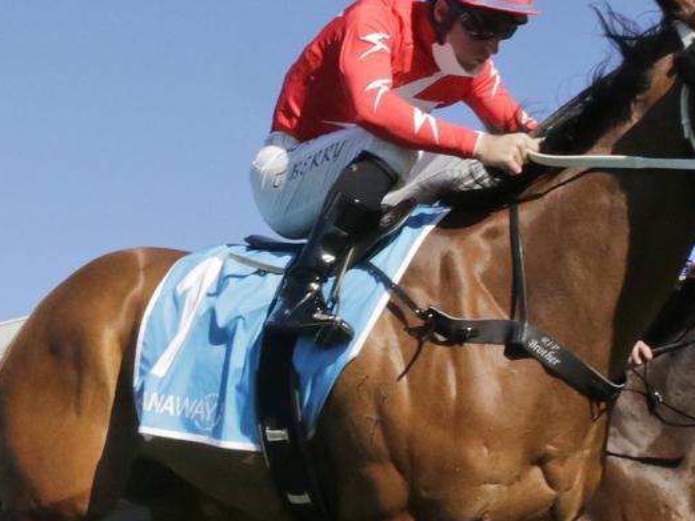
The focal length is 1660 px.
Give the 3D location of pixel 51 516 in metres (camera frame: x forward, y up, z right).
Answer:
(5.37, -0.84, -0.97)

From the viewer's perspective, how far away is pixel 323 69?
5474mm

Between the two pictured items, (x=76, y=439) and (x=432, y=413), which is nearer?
(x=432, y=413)

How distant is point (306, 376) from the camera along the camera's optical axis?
4859 millimetres

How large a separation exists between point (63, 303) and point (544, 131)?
1.79 meters

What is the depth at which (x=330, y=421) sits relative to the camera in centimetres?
476

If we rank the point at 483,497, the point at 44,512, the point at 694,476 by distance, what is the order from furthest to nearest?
the point at 694,476 > the point at 44,512 > the point at 483,497

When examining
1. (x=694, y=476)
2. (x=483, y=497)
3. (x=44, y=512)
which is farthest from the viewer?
(x=694, y=476)

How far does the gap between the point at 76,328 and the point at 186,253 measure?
18.9 inches

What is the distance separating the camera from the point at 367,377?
4706 mm

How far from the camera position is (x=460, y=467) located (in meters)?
4.52

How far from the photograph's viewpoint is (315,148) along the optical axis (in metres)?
5.35

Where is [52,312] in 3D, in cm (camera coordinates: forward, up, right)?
(574, -18, -103)

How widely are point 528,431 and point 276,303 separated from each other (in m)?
0.90

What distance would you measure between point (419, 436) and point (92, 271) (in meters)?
1.73

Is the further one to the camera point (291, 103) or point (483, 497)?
point (291, 103)

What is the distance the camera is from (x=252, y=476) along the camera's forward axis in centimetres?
508

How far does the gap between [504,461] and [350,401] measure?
0.47 metres

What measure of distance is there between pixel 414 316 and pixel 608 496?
9.58 ft

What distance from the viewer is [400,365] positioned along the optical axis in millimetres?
4708

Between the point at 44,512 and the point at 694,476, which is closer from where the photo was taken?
the point at 44,512

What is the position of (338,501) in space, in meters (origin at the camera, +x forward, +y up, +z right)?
(4.82, -0.70, -0.03)

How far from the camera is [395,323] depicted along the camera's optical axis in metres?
4.81
